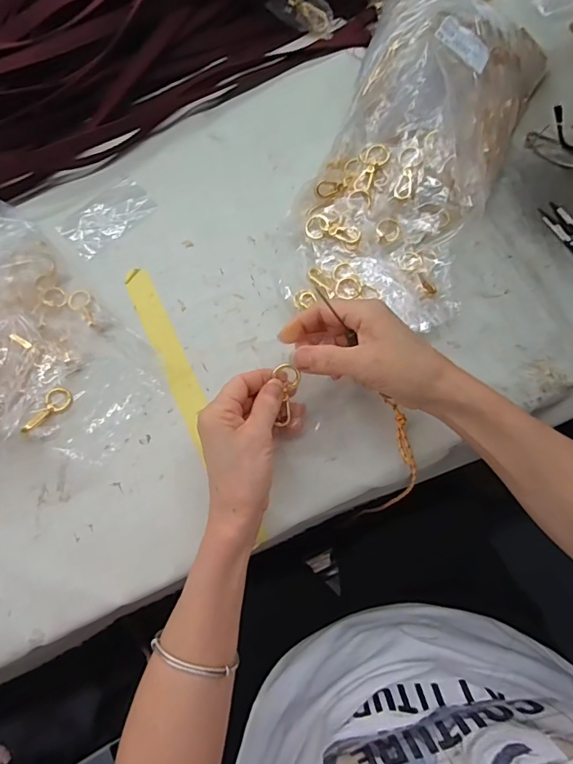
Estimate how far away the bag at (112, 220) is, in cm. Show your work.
Endpoints: (71, 245), (143, 189)
True size ≈ 9.0 cm
Apparent size = √((143 − 71)² + (245 − 189)²) = 91 px
Focal length ≈ 450 px
Distance from the camera = focal length × true size / apparent size = 450 × 9.0 / 91 = 44.5 cm
